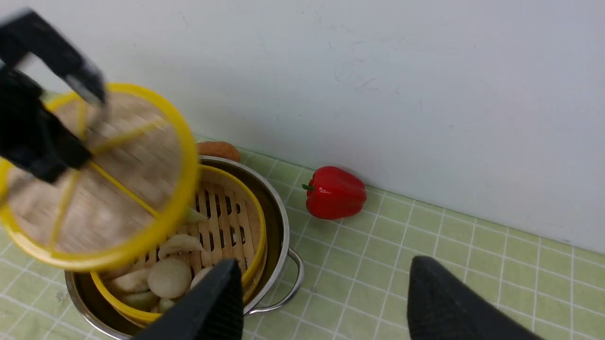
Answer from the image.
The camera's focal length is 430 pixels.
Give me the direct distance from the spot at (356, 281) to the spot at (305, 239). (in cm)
9.8
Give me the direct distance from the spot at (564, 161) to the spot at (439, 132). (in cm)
15.4
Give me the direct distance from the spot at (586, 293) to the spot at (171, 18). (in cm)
68.3
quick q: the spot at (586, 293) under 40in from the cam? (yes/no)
yes
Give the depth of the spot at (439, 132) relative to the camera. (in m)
0.574
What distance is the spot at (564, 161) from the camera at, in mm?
539
